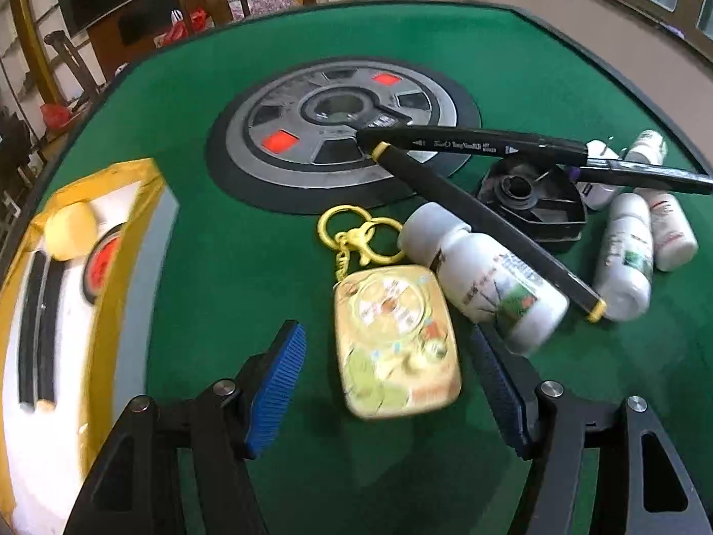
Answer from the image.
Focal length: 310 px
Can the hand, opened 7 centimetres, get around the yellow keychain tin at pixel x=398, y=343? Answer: yes
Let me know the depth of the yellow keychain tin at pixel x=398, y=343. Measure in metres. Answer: 0.116 metres
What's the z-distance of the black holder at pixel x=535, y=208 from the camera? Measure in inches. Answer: 6.2 inches
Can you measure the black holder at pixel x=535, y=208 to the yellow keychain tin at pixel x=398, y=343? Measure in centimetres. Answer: 10.6 centimetres
